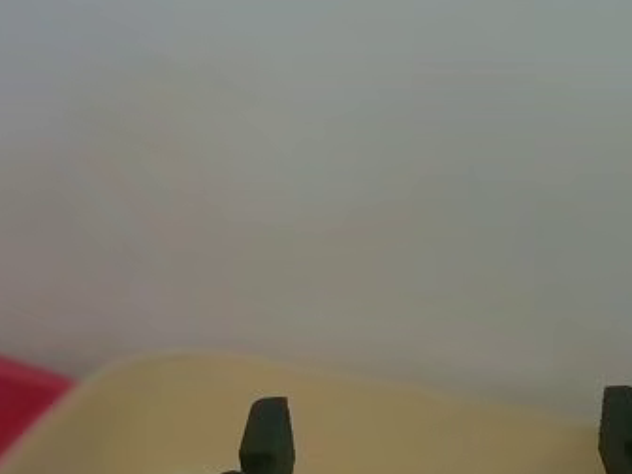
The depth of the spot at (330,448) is 0.380 meters.
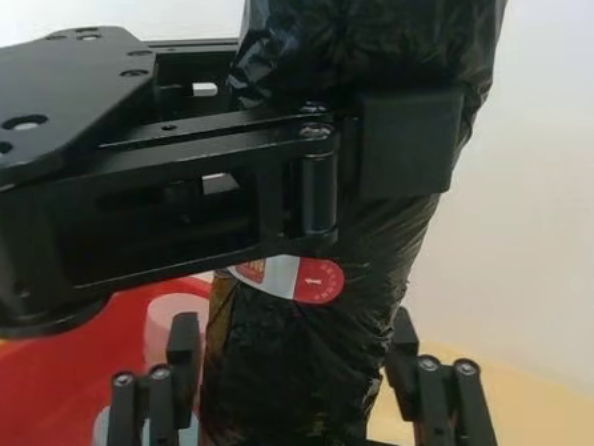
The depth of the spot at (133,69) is 0.094 meters.
